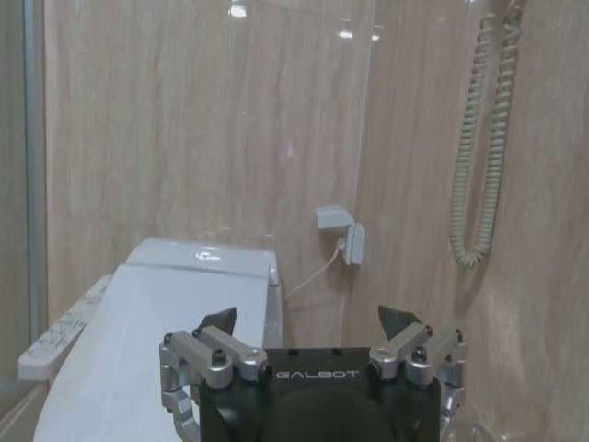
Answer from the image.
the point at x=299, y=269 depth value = 110.3 cm
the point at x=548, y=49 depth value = 36.2 cm
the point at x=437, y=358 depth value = 14.5 cm
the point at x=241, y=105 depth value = 102.6 cm
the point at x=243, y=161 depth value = 104.8 cm
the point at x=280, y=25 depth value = 101.5 cm
